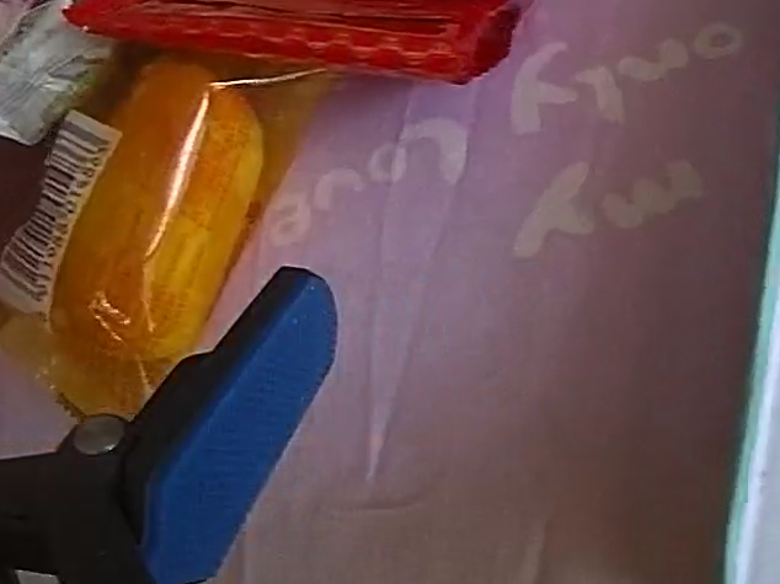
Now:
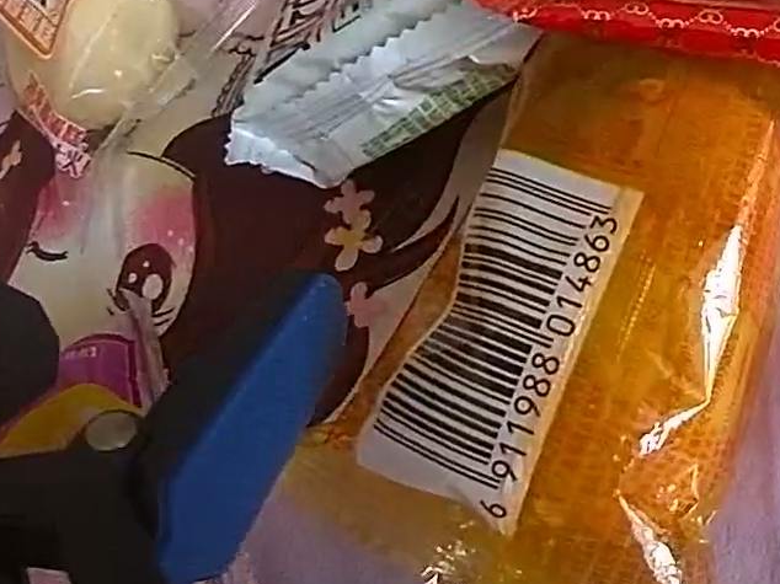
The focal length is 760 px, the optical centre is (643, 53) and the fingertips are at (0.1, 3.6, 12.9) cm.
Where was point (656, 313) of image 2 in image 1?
[121, 208]
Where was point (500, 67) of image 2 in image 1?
[103, 59]
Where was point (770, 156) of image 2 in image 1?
[216, 115]
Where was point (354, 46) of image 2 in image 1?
[24, 51]
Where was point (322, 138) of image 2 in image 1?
[18, 110]
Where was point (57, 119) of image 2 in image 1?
out of view
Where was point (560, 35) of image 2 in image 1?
[123, 38]
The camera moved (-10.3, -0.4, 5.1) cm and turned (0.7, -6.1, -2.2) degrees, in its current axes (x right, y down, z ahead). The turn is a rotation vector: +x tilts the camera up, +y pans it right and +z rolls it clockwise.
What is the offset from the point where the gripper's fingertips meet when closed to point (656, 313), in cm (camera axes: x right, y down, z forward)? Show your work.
Match in image 1: (121, 208)
Lens distortion: too large to triangulate
Depth ≈ 9.5 cm
Right of the camera ≈ 0.2 cm
Down from the camera ≈ 3.4 cm
From the fingertips = (right, down, depth) - fingertips = (0.2, 3.4, 9.5) - (0.1, 3.6, 12.9) = (0.1, -0.2, -3.4) cm
Would closing now pinch that exact spot? maybe
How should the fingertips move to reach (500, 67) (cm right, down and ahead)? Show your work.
Match in image 1: (103, 59)
Lens distortion: too large to triangulate
Depth ≈ 13.1 cm
Right of the camera = (x - centre x) · depth / focal length = (500 - 643) · 13.1 / 760 = -2.5 cm
Down from the camera = (y - centre y) · depth / focal length = (67 - 53) · 13.1 / 760 = 0.2 cm
From the fingertips = (right, down, depth) - fingertips = (-2.5, 0.2, 13.1) - (0.1, 3.6, 12.9) = (-2.6, -3.4, 0.2) cm
Would closing now pinch that exact spot? no
